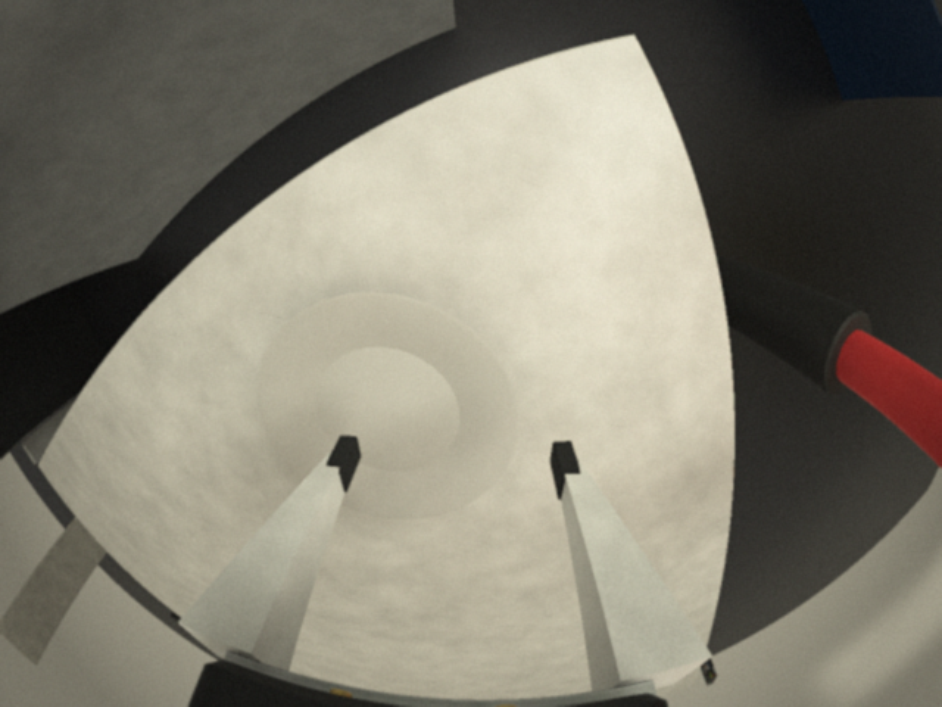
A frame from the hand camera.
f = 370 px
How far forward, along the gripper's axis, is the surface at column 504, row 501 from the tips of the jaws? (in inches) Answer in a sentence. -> Depth-wise, along the approach, the surface at column 504, row 501 lies in front of the fingers by 3.5 in.
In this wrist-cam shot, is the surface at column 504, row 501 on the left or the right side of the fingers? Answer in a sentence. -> Relative to the end effector, the surface at column 504, row 501 falls on the right.
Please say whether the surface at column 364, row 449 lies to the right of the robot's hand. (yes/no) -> No.
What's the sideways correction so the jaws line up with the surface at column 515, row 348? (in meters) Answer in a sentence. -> The TCP must translate sideways to align with the surface at column 515, row 348, by 0.034 m to the right.
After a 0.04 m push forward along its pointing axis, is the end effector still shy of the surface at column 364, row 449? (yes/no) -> Yes.
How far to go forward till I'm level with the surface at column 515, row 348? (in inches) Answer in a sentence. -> The along-axis distance from the fingertips to the surface at column 515, row 348 works out to 3.6 in.
